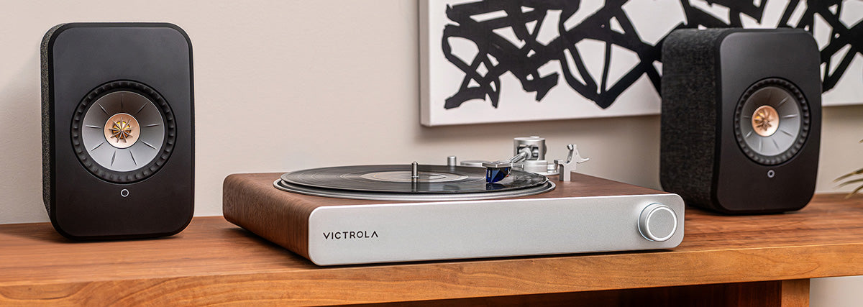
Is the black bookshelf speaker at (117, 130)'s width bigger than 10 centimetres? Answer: yes
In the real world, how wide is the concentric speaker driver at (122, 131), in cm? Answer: That'd be about 11.6 centimetres.
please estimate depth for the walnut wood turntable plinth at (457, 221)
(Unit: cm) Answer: Maybe 126.8 centimetres.
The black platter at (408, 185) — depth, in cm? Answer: The black platter at (408, 185) sits about 134.3 centimetres away.
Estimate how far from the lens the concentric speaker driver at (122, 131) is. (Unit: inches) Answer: The camera is 55.3 inches from the concentric speaker driver at (122, 131).
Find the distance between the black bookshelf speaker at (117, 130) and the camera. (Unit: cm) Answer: 140.1 centimetres or so.
